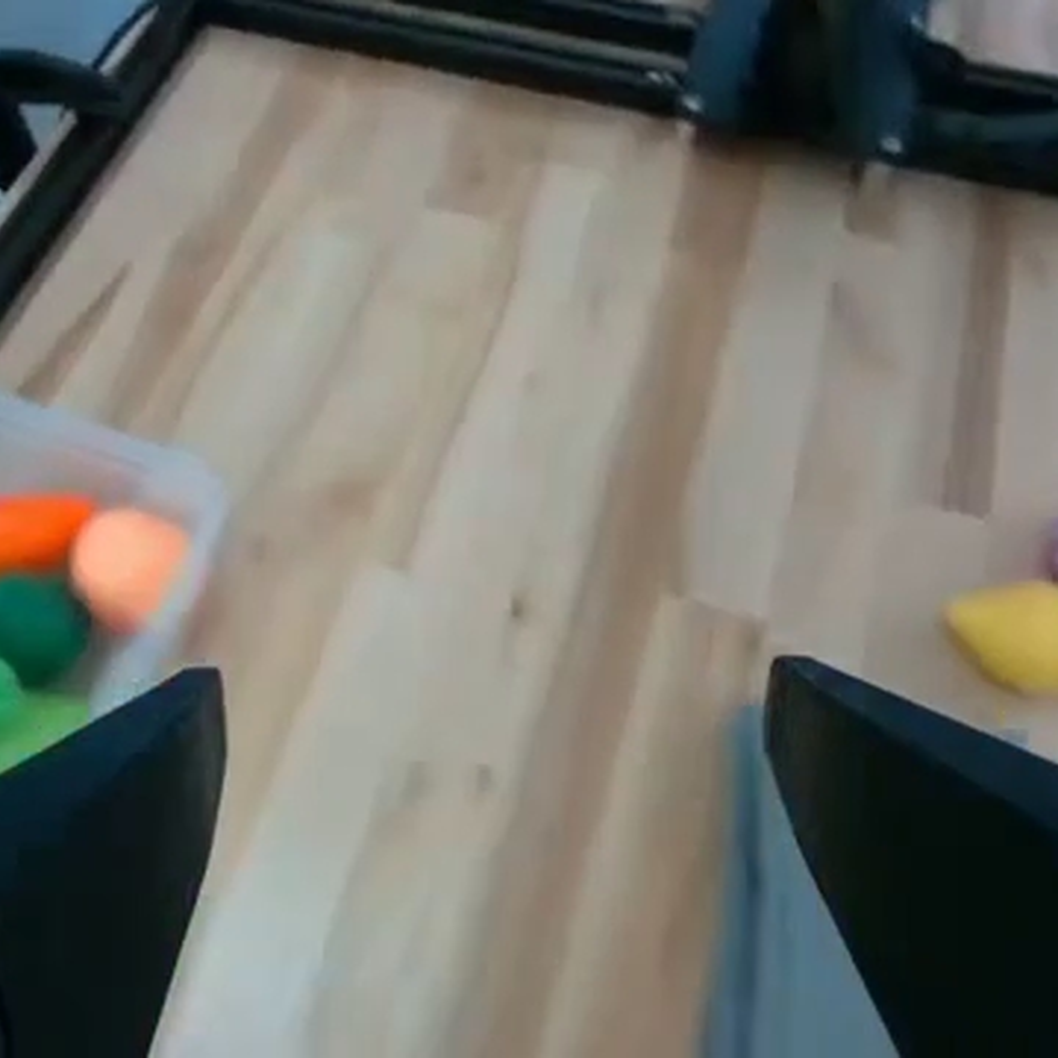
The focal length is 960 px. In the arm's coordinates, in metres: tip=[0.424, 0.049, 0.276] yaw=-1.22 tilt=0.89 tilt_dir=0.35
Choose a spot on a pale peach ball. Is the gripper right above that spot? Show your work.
Pale peach ball: at (127, 565)
Spot straight below the gripper: (436, 983)
Offset right in the picture ≈ -0.120 m
Offset up in the picture ≈ 0.144 m
Picture right, in the arm's axes = (cos(yaw), sin(yaw)) = (cos(-1.22), sin(-1.22)) = (0.344, -0.939)
Picture up, in the arm's axes = (-sin(yaw), cos(yaw)) = (0.939, 0.344)
Move = offset right × picture right + offset up × picture up = -0.120 × (0.344, -0.939) + 0.144 × (0.939, 0.344) = (0.094, 0.162) m
Goal = tip + move = (0.424, 0.049) + (0.094, 0.162) = (0.518, 0.211) m
Length of the move = √(0.094² + 0.162²) = 0.187 m
Lined up (within 0.02 m)? 0.187 ≥ 0.02, so no
